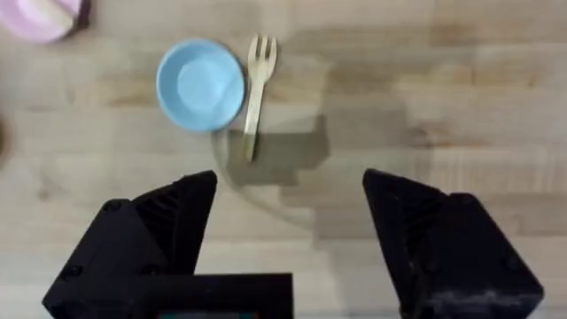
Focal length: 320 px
1. Teleop here, how wide is the light blue plate at [199, 85] so I can set the jaws?
78 mm
2. What's the distance to the light blue plate at [199, 85] from the camera position?
294 mm
